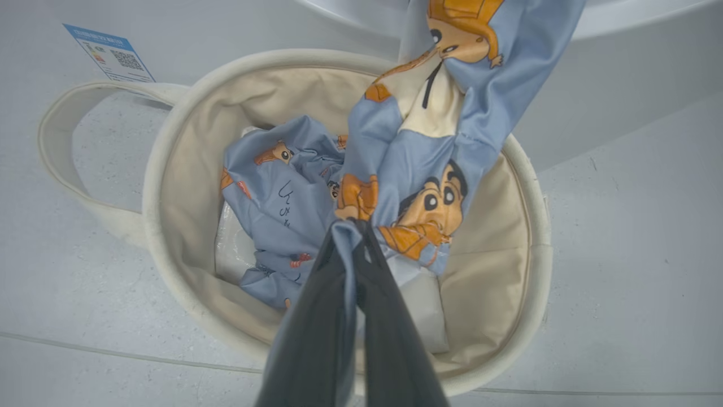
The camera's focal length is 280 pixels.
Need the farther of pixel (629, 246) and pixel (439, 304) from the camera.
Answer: pixel (629, 246)
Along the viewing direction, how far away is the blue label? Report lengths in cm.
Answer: 27.5 cm
